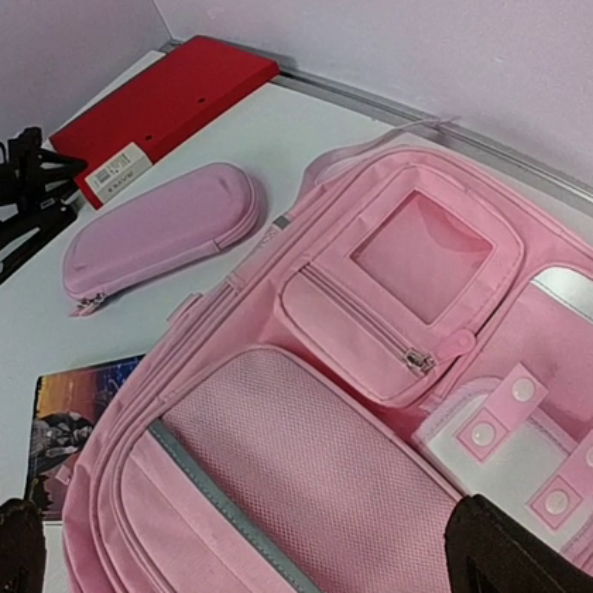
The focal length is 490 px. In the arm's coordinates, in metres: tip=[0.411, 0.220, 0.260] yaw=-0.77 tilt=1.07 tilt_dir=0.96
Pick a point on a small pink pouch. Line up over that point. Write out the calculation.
Small pink pouch: at (198, 213)
Where the gripper would land: (347, 549)
Error right in the image ≈ -0.121 m
Error up in the image ≈ 0.309 m
Image right, in the arm's axes = (cos(yaw), sin(yaw)) = (cos(-0.77), sin(-0.77)) = (0.718, -0.696)
Image up, in the arm's axes = (-sin(yaw), cos(yaw)) = (0.696, 0.718)
Move = error right * image right + error up * image up = -0.121 * (0.718, -0.696) + 0.309 * (0.696, 0.718) = (0.128, 0.306) m
Target = tip + move = (0.411, 0.220) + (0.128, 0.306) = (0.539, 0.526) m
Distance to move = sqrt(0.128^2 + 0.306^2) = 0.332 m
Lined up to begin with (within 0.02 m)? 0.332 >= 0.02, so no
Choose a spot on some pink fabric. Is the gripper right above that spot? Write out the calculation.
Pink fabric: at (318, 468)
Where the gripper would land: (347, 549)
Error right in the image ≈ -0.013 m
Error up in the image ≈ 0.047 m
Image right, in the arm's axes = (cos(yaw), sin(yaw)) = (cos(-0.77), sin(-0.77)) = (0.718, -0.696)
Image up, in the arm's axes = (-sin(yaw), cos(yaw)) = (0.696, 0.718)
Move = error right * image right + error up * image up = -0.013 * (0.718, -0.696) + 0.047 * (0.696, 0.718) = (0.023, 0.043) m
Target = tip + move = (0.411, 0.220) + (0.023, 0.043) = (0.434, 0.263) m
Distance to move = sqrt(0.023^2 + 0.043^2) = 0.049 m
Lined up (within 0.02 m)? 0.049 >= 0.02, so no
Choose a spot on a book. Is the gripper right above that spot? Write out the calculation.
Book: at (72, 400)
Where the gripper would land: (347, 549)
Error right in the image ≈ -0.248 m
Error up in the image ≈ 0.136 m
Image right, in the arm's axes = (cos(yaw), sin(yaw)) = (cos(-0.77), sin(-0.77)) = (0.718, -0.696)
Image up, in the arm's axes = (-sin(yaw), cos(yaw)) = (0.696, 0.718)
Move = error right * image right + error up * image up = -0.248 * (0.718, -0.696) + 0.136 * (0.696, 0.718) = (-0.083, 0.270) m
Target = tip + move = (0.411, 0.220) + (-0.083, 0.270) = (0.328, 0.490) m
Distance to move = sqrt((-0.083)^2 + 0.270^2) = 0.282 m
Lined up (within 0.02 m)? 0.282 >= 0.02, so no
